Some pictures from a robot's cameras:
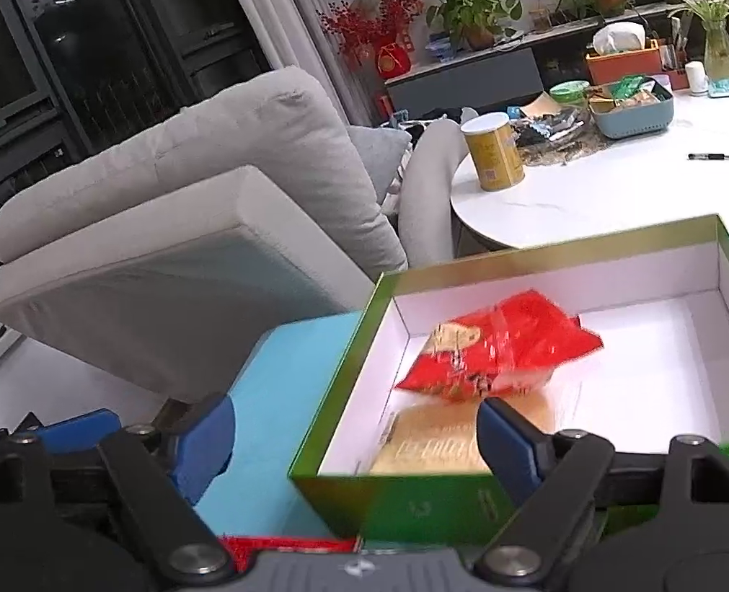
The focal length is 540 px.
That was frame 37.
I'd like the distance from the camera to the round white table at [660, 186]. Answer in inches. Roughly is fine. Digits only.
28
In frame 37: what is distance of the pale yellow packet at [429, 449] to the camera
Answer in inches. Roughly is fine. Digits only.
13
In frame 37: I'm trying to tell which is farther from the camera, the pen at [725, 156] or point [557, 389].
pen at [725, 156]
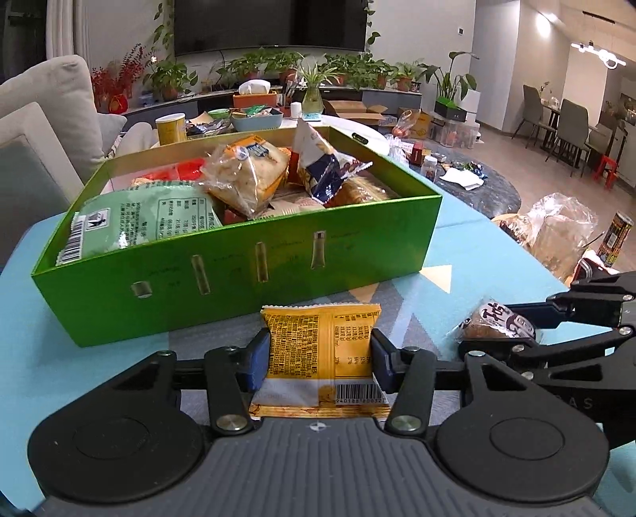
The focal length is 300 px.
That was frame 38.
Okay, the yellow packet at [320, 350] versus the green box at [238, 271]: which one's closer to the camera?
yellow packet
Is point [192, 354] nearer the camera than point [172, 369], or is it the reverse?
point [172, 369]
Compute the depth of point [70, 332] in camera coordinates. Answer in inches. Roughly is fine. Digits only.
6
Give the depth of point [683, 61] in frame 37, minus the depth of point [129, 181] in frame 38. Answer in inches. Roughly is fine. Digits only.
27
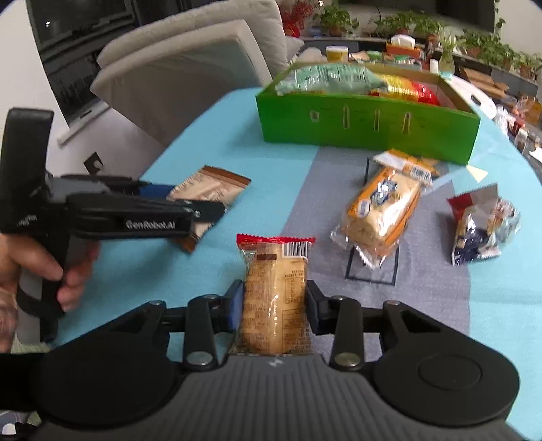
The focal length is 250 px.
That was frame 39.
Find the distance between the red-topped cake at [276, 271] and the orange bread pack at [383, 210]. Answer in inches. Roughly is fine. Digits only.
4
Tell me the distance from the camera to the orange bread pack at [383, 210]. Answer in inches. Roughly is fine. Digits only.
7
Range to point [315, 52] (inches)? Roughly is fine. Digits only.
35
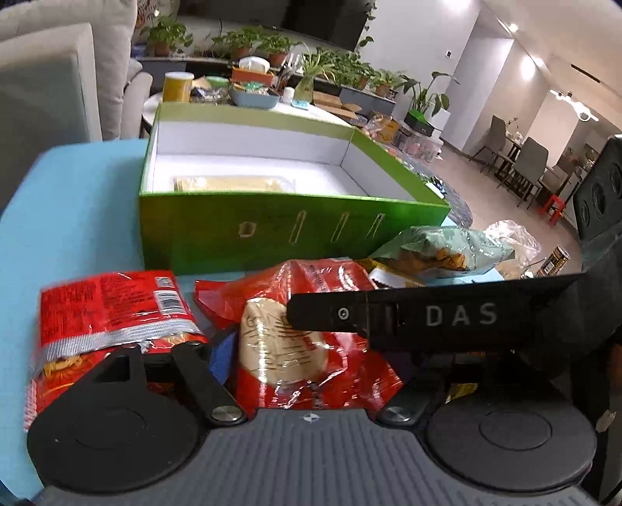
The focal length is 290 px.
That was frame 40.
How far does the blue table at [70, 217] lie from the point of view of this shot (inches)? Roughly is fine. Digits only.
8
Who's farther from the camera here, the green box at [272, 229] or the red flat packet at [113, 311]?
green box
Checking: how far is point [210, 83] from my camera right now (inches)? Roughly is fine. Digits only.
36
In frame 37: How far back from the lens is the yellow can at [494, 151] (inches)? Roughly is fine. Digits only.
34
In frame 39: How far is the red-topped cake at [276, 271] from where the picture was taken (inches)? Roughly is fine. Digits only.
5
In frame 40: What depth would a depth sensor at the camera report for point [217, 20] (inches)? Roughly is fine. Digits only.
63
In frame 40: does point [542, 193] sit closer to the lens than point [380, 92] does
no
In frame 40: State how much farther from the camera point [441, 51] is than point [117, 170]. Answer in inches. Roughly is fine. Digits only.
87
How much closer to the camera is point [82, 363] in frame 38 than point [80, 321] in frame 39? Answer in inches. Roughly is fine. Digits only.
1
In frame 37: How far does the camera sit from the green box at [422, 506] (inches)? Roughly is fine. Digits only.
11
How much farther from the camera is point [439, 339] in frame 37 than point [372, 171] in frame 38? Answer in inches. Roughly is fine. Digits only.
3
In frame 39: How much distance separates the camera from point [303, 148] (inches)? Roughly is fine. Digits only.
12
